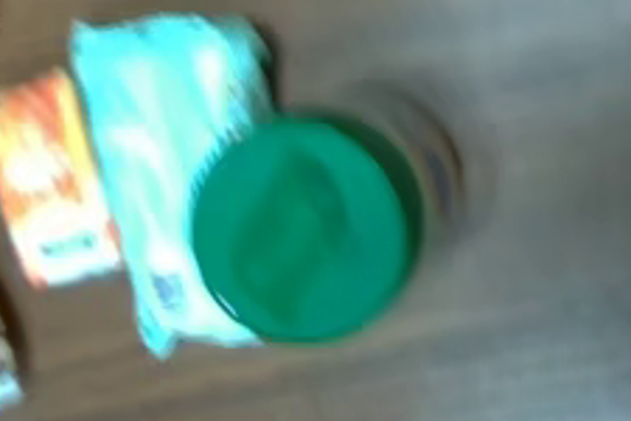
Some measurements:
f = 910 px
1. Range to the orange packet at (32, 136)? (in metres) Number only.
0.353
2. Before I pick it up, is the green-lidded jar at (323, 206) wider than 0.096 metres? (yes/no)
No.
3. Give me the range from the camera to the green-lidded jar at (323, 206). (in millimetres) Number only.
250
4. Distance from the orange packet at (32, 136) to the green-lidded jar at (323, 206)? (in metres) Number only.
0.149
